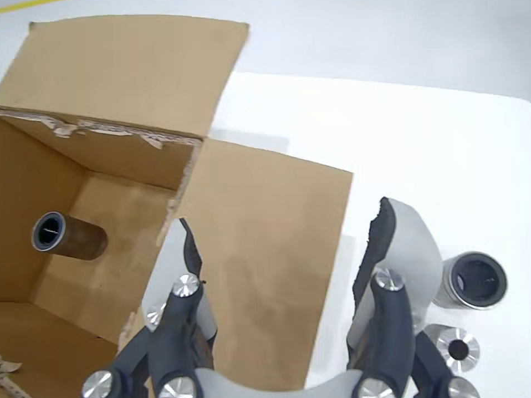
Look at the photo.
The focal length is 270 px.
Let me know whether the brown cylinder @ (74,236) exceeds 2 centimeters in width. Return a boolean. true
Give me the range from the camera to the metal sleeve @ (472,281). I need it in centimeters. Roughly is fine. about 27 centimeters
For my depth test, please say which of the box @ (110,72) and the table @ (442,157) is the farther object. the table
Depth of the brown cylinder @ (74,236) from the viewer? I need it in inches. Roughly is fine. about 13 inches
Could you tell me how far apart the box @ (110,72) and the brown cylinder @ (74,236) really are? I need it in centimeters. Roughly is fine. about 20 centimeters
